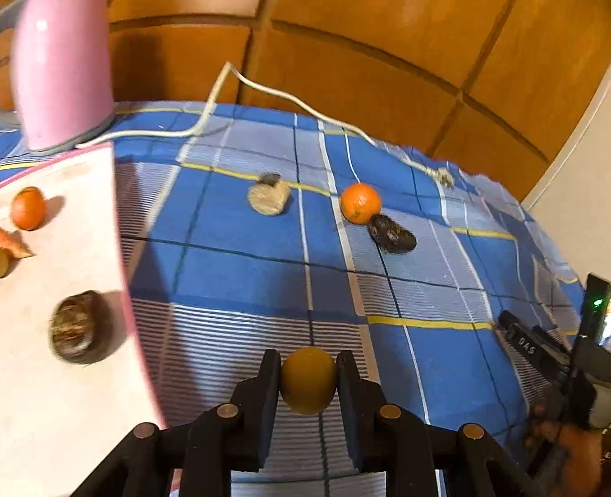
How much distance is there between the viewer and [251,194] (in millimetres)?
240

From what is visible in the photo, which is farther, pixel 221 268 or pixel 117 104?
pixel 117 104

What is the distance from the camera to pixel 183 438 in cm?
6.1

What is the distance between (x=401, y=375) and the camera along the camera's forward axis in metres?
0.174

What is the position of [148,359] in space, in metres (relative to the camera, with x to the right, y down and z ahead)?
(-0.092, 0.061, 0.132)

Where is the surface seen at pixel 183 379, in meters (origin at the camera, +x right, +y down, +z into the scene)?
(-0.069, 0.071, 0.132)

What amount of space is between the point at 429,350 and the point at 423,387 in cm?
3.6

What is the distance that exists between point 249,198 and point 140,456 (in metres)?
0.219

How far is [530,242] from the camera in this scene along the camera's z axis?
17.75 inches

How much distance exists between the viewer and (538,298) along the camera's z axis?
32.0 cm

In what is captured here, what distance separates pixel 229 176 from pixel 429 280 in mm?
228

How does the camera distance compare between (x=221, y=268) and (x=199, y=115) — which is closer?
(x=221, y=268)

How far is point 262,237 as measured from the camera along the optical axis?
0.228 m

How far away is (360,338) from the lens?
18.8 centimetres

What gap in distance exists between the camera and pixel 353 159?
379 mm

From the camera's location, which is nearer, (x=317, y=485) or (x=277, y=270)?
(x=317, y=485)

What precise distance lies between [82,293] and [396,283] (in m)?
0.243

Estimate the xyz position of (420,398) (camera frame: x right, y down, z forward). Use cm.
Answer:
(8.3, 10.4, 16.4)

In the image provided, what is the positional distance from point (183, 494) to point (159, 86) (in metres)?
0.529

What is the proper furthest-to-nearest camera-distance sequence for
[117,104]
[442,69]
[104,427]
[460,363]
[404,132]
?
[404,132]
[442,69]
[117,104]
[460,363]
[104,427]

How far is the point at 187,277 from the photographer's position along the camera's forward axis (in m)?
0.180

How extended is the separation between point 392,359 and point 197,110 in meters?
0.414

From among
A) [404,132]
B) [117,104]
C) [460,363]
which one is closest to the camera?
[460,363]
